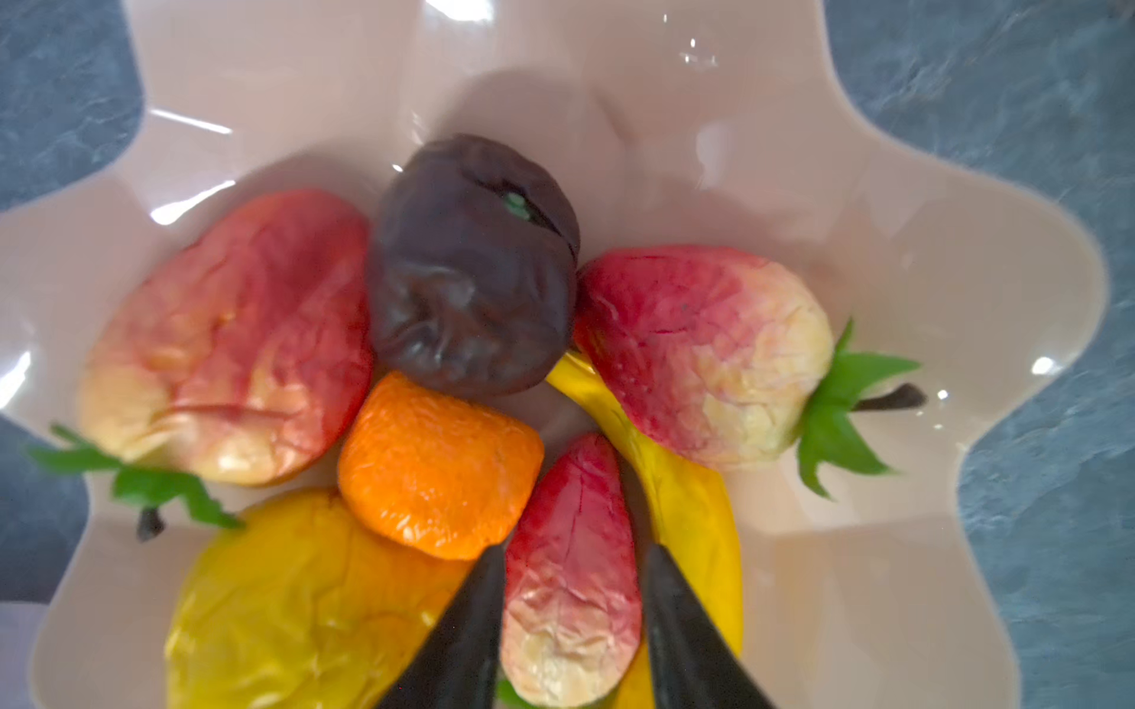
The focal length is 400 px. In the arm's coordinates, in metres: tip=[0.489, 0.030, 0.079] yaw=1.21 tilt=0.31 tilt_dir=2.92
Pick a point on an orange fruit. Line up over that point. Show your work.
Orange fruit: pixel (439, 464)
Where the gripper would land: (571, 527)
Offset right in the image ≈ -0.033 m
Offset up in the image ≈ 0.020 m
Image right, in the arm's axes = (cos(yaw), sin(yaw)) = (cos(1.21), sin(1.21)) = (0.353, 0.936)
Image up, in the arm's axes = (-sin(yaw), cos(yaw)) = (-0.936, 0.353)
Move = offset right · image right + offset up · image up = -0.033 · (0.353, 0.936) + 0.020 · (-0.936, 0.353) = (-0.030, -0.024) m
Target = tip + move = (0.489, 0.030) + (-0.030, -0.024) = (0.459, 0.006) m
Length of the move = √((-0.030)² + (-0.024)²) = 0.038 m
Lined up before moving (within 0.02 m)? 0.038 ≥ 0.02, so no
